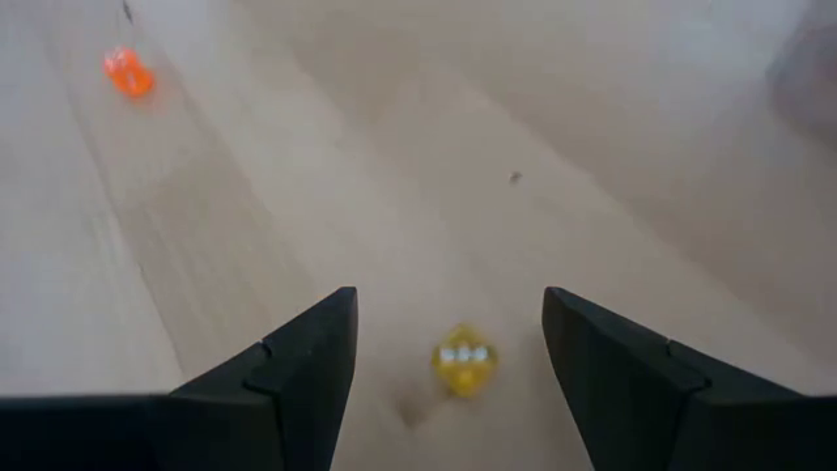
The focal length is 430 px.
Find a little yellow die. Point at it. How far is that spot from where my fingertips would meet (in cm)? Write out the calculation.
Where the fingertips would meet: pixel (457, 304), depth ~ 10.9 cm
Little yellow die: pixel (463, 363), depth ~ 11.7 cm
Forward = object depth - fingertip depth = 11.7 - 10.9 = 0.8 cm
Right of the fingertips ~ 0.2 cm
Down from the fingertips ~ 1.7 cm
Distance = sqrt(forward**2 + right**2 + down**2) = sqrt(0.8**2 + 0.2**2 + 1.7**2) = 1.9 cm
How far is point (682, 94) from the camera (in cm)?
15.4
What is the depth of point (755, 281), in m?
0.121
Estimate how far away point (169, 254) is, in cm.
14.9
